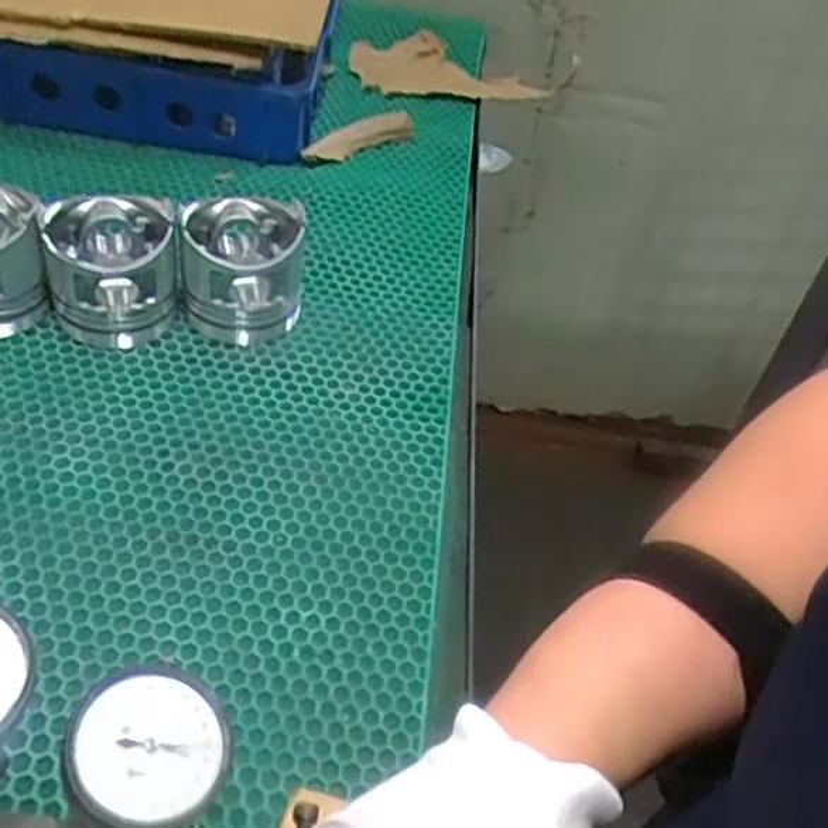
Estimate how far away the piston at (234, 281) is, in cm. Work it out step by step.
Edge pixels: (242, 196), (242, 347)
Physical size ~ 11.8 cm
Apparent size = 347 - 196 = 151 px
Focal length ~ 880 px
Distance = focal length * physical size / apparent size = 880 * 11.8 / 151 = 68.8 cm
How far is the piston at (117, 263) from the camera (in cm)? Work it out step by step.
Edge pixels: (108, 195), (108, 348)
Physical size ~ 11.6 cm
Apparent size = 348 - 195 = 153 px
Distance = focal length * physical size / apparent size = 880 * 11.6 / 153 = 66.7 cm
